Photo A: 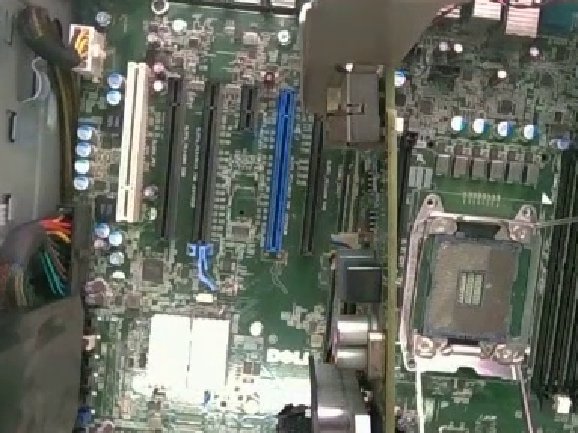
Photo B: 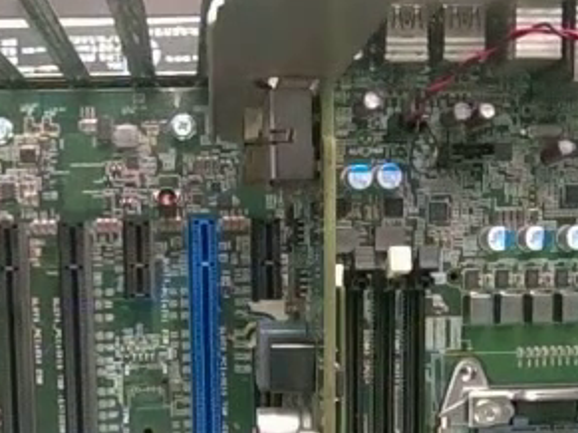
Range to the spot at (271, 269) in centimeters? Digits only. 24.7
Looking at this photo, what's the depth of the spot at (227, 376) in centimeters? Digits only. 25.2
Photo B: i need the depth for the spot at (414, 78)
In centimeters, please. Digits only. 26.5
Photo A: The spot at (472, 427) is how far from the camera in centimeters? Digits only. 34.2
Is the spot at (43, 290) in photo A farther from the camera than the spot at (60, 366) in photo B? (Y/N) Y
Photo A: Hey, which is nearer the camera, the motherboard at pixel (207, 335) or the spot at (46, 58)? spot at (46, 58)
